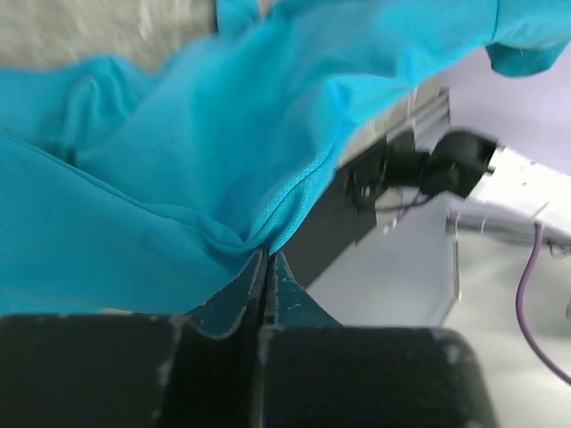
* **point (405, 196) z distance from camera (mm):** 623
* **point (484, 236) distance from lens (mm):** 797
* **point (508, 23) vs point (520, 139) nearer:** point (508, 23)
